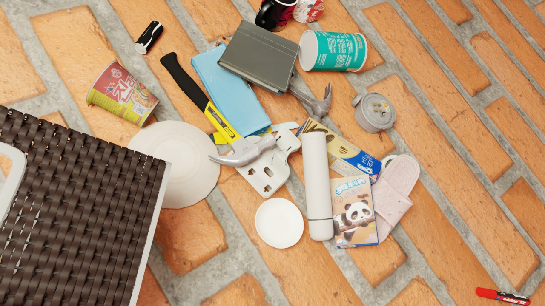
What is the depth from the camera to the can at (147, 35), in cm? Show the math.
Opposite edges: (160, 22), (138, 52)
True size across the view ~ 8.3 cm
Size in pixels = sqrt((160 - 138)**2 + (52 - 22)**2) = 37 px
Focal length ~ 390 px
Depth = focal length * true size / size in pixels = 390 * 8.3 / 37 = 87.5 cm
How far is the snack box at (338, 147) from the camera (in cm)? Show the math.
Opposite edges: (298, 129), (377, 178)
True size across the view ~ 21.3 cm
Size in pixels = sqrt((377 - 298)**2 + (178 - 129)**2) = 93 px
Depth = focal length * true size / size in pixels = 390 * 21.3 / 93 = 89.3 cm
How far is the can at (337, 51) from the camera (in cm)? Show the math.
Opposite edges: (298, 50), (367, 51)
True size across the view ~ 17.6 cm
Size in pixels = sqrt((367 - 298)**2 + (51 - 50)**2) = 69 px
Depth = focal length * true size / size in pixels = 390 * 17.6 / 69 = 99.5 cm
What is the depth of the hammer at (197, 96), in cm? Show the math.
Opposite edges: (161, 58), (269, 149)
True size across the view ~ 29.6 cm
Size in pixels = sqrt((269 - 161)**2 + (149 - 58)**2) = 141 px
Depth = focal length * true size / size in pixels = 390 * 29.6 / 141 = 81.9 cm
